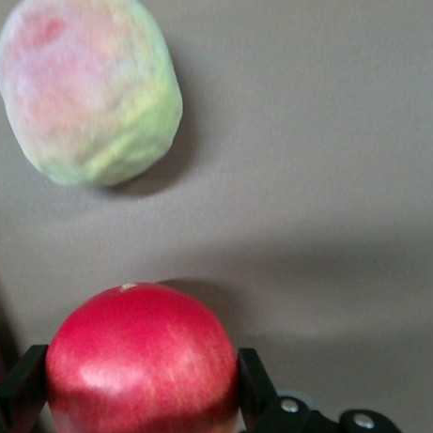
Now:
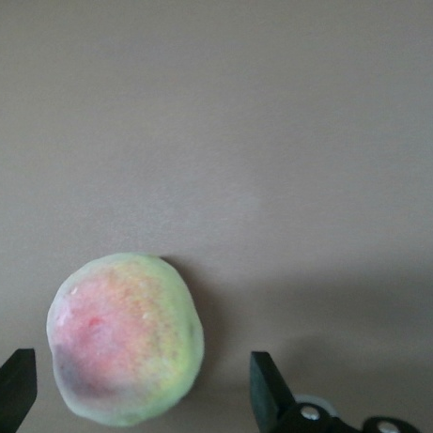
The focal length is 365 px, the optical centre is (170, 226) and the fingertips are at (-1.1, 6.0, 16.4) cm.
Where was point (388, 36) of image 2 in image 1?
out of view
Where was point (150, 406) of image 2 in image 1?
[124, 134]
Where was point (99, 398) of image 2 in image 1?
[62, 114]
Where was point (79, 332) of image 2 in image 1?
[34, 40]
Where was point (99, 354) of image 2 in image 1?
[60, 58]
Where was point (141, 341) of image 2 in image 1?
[112, 41]
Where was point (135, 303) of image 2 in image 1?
[103, 6]
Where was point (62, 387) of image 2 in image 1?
[15, 113]
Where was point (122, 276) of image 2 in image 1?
out of view
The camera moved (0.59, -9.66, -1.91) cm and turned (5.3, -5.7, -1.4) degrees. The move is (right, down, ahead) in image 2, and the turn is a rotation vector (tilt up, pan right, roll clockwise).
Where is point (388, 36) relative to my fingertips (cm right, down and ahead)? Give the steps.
Same point in image 1: out of view, so can't triangulate
Depth: about 19.2 cm
Right of the camera: about 11.6 cm
Down from the camera: about -10.2 cm
Offset = (right, down, depth) - fingertips = (11.6, -10.2, 19.2) - (-1.1, 6.0, 16.4) = (12.7, -16.2, 2.8) cm
Between the fingers? no
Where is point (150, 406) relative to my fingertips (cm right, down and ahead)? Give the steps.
Same point in image 1: (124, 134)
Lens distortion: small
With the camera's turn undone = (124, 134) rotated by (-5.3, 5.7, 1.4) degrees = (163, 169)
Disparity in y = 169 - 406 = -237 px
Pixels from centre = 169 - 226 = -57 px
Depth = (focal length * move down - pixels from centre * move ahead) / disparity = (365 * (-9.66) - (-57) * (-1.91)) / (-237) = (-3525.9 - 108.87) / (-237) = -3634.77 / (-237) = 15.3 cm
Right of the camera = (x - centre x) * depth / focal length = (150 - 170) * 15.3 / 365 = -0.8 cm
Down from the camera = (y - centre y) * depth / focal length = (406 - 226) * 15.3 / 365 = 7.5 cm
Offset = (right, down, depth) - fingertips = (-0.8, 7.5, 15.3) - (-1.1, 6.0, 16.4) = (0.3, 1.5, -1.1) cm
Between the fingers? maybe
